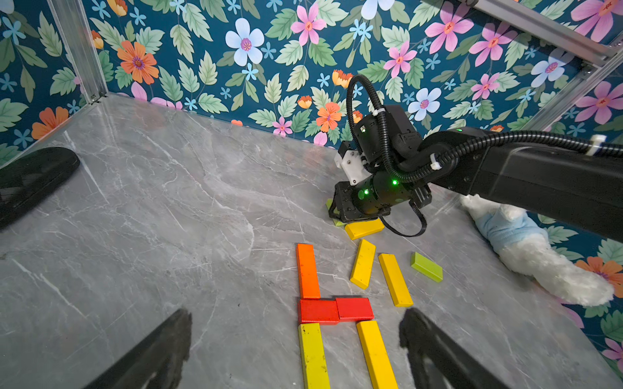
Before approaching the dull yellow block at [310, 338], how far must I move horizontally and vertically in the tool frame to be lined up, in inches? right 0.5 inches, down 8.2 inches
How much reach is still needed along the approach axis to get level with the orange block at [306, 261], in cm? around 22.1 centimetres
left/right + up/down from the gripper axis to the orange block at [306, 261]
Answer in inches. right 0.3 inches, down 6.8 inches
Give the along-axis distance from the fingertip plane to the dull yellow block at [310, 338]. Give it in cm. around 12.0 centimetres
